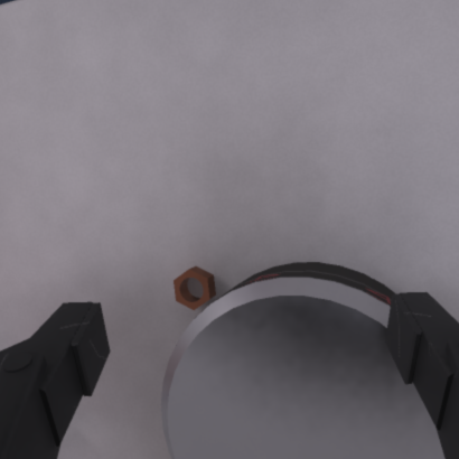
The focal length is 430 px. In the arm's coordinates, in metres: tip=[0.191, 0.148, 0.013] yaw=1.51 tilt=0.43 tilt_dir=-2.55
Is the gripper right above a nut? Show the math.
Nut: at (185, 292)
Where the gripper would land: (263, 306)
Gap right in the image ~ -0.037 m
Gap up in the image ~ -0.004 m
Image right, in the arm's axes = (cos(yaw), sin(yaw)) = (cos(1.51), sin(1.51)) = (0.061, 0.998)
Image up, in the arm's axes = (-sin(yaw), cos(yaw)) = (-0.998, 0.061)
Move = gap right * image right + gap up * image up = -0.037 * (0.061, 0.998) + (-0.004) * (-0.998, 0.061) = (0.002, -0.037) m
Target = tip + move = (0.191, 0.148) + (0.002, -0.037) = (0.193, 0.111) m
Length of the move = sqrt(0.002**2 + (-0.037)**2) = 0.037 m
Lined up (within 0.02 m)? 0.037 >= 0.02, so no
